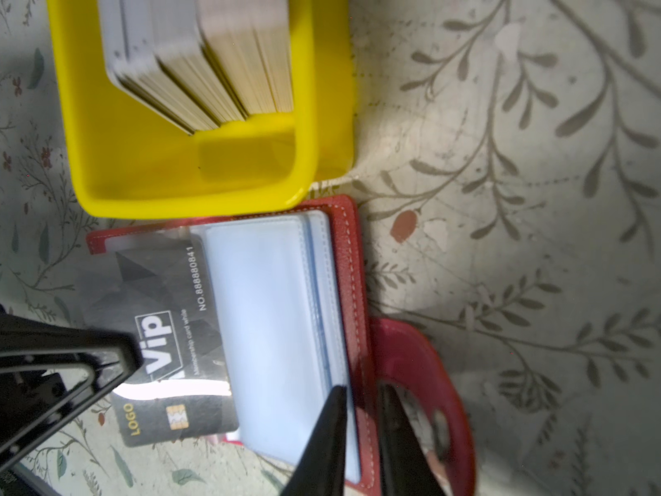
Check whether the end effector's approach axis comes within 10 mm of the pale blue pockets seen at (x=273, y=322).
No.
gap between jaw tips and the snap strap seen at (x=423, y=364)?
25 mm.
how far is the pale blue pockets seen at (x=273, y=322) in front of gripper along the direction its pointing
19 mm.
